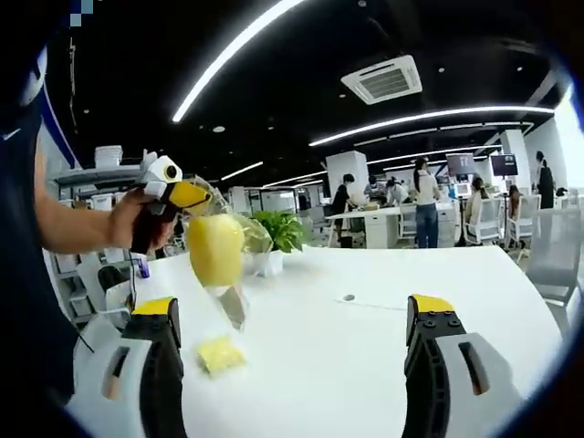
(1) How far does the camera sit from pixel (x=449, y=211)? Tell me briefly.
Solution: Close to 2.15 m.
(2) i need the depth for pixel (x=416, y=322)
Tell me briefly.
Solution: Roughly 0.07 m from the viewpoint.
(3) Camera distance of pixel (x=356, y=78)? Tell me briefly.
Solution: Roughly 1.64 m from the viewpoint.
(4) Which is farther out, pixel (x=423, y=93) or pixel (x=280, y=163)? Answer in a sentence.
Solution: Pixel (x=280, y=163) is the more distant one.
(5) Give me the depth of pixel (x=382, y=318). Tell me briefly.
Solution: Maybe 0.42 m.
